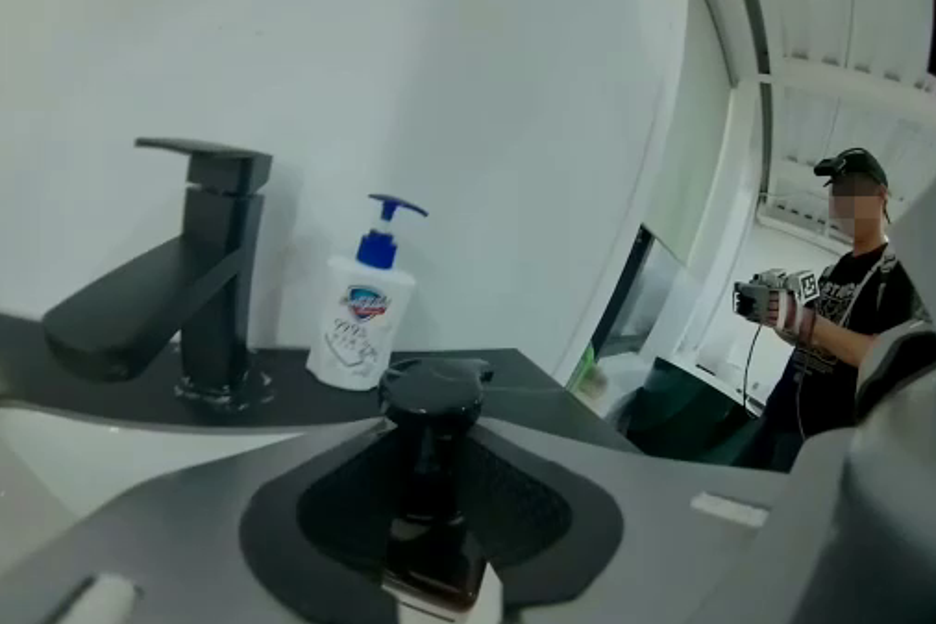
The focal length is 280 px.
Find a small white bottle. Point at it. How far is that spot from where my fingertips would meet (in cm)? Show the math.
Where the fingertips would meet: pixel (449, 414), depth ≈ 11.0 cm
Small white bottle: pixel (369, 293), depth ≈ 22.1 cm
Ahead = object depth - fingertip depth = 22.1 - 11.0 = 11.1 cm
Right of the fingertips ≈ -5.8 cm
Down from the fingertips ≈ -4.7 cm
Total distance = √(ahead² + right² + down²) = √(11.1² + (-5.8)² + (-4.7)²) = 13.4 cm
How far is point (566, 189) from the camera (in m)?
0.383
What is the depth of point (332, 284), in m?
0.220
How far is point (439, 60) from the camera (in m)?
0.233
